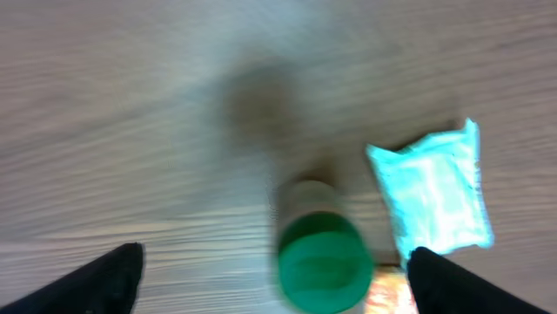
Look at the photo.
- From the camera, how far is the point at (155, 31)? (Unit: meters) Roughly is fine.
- 0.21 meters
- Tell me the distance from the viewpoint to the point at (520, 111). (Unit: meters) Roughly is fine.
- 0.24 meters
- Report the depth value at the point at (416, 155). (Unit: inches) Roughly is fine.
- 9 inches
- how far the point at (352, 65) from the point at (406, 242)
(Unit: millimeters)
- 161 millimeters
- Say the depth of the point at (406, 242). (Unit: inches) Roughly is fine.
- 10 inches
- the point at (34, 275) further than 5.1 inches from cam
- yes
